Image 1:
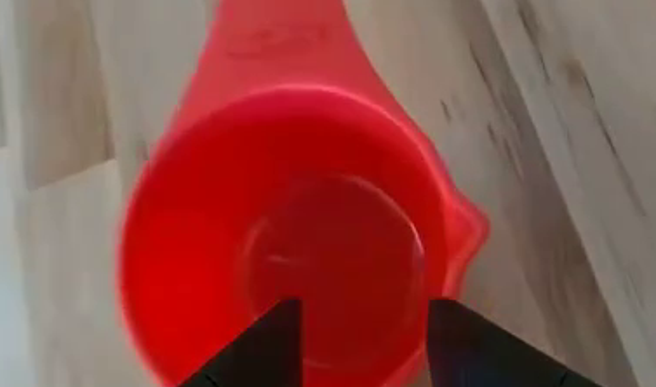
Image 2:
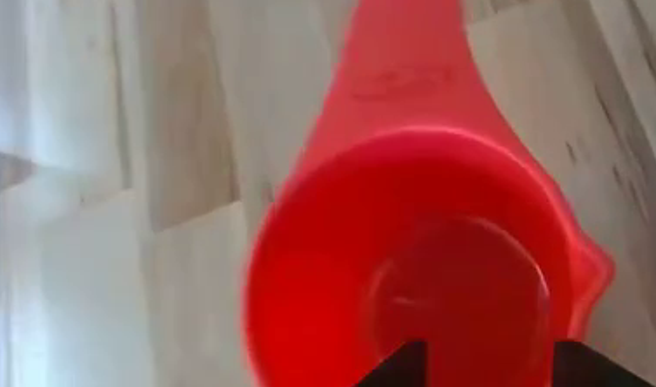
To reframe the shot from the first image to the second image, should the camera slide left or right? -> left
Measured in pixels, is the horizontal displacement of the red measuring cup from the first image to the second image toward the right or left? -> right
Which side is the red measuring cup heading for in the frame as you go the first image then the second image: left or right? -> right
